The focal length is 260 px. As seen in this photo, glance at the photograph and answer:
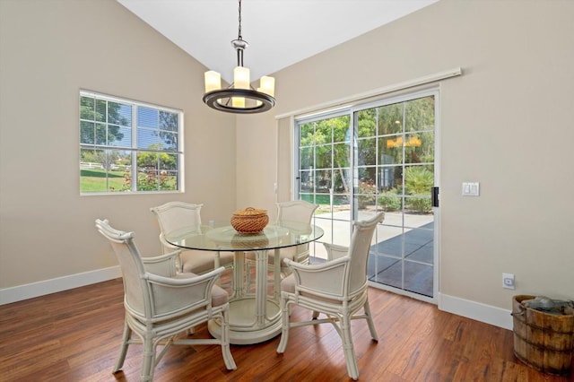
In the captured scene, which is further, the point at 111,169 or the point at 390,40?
the point at 111,169

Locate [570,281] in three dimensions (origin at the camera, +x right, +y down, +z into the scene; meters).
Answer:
(2.09, 0.66, 1.95)

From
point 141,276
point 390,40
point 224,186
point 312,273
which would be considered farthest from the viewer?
point 224,186

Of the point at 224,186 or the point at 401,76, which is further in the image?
the point at 224,186

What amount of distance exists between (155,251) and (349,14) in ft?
12.6

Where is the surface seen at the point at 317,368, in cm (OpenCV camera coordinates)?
(20, 116, 172)

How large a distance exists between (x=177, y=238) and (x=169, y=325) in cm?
75

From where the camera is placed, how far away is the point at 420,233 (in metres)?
2.75

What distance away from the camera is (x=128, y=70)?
11.3 feet

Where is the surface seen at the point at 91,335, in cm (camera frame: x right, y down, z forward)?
(-156, 116, 212)

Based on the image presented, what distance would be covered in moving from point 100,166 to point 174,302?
2663 mm

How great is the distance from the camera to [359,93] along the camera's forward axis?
10.0 feet

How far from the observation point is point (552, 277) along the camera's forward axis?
2014mm

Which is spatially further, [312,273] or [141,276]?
[312,273]

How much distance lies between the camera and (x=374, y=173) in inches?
121

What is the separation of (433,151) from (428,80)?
68cm

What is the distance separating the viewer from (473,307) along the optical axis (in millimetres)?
2348

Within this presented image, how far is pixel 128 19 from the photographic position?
3.43m

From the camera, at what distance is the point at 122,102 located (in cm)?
346

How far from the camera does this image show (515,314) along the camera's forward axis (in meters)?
1.84

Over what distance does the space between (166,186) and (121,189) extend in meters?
0.58

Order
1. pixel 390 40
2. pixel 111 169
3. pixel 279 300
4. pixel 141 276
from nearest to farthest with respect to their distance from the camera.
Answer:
pixel 141 276 < pixel 279 300 < pixel 390 40 < pixel 111 169

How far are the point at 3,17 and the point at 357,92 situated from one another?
146 inches
